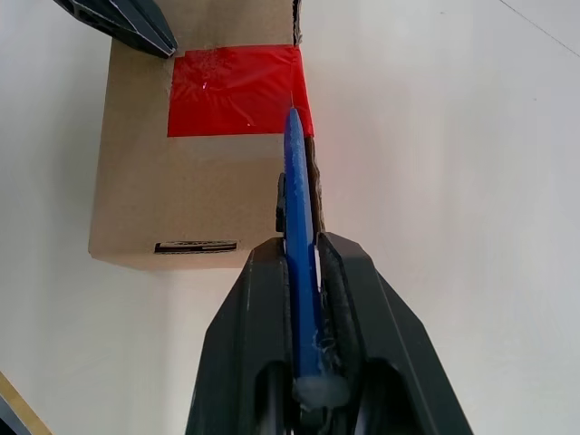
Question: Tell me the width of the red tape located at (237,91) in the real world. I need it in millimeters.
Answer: approximately 59 millimeters

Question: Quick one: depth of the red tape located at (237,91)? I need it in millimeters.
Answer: approximately 156 millimeters

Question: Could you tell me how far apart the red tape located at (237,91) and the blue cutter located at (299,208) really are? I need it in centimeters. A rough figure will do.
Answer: approximately 9 centimeters

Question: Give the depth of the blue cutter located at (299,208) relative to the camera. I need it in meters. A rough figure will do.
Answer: approximately 0.09 meters

